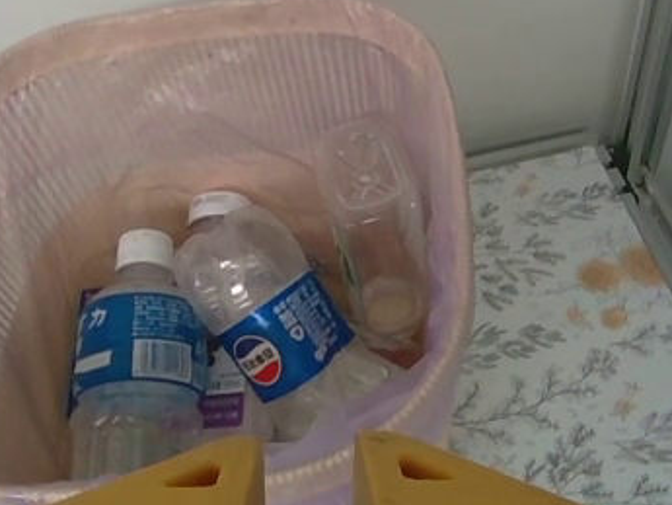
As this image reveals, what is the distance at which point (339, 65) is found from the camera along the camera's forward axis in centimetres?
38.8

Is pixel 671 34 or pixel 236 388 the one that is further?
pixel 671 34

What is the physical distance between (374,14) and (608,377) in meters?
0.33

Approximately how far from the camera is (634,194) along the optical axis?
66.8 centimetres

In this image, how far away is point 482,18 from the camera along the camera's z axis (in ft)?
2.02

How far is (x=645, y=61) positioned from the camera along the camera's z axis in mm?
610

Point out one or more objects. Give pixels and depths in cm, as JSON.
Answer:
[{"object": "bin", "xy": [448, 176], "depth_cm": 29.5}]

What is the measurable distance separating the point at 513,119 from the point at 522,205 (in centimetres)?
10.5

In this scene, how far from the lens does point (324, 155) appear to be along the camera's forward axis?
37.7 centimetres

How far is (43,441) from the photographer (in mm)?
403

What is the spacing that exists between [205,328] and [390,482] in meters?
0.32

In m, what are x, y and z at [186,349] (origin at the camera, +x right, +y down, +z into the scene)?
(-0.073, 0.047, 0.375)

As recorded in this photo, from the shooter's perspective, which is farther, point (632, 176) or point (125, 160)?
point (632, 176)

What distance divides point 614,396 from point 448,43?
30.1cm

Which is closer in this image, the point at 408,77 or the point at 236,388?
the point at 408,77

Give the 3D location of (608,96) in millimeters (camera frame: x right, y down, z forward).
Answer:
(252, -145, 711)

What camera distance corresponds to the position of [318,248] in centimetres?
49.0

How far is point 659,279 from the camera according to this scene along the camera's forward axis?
1.951ft
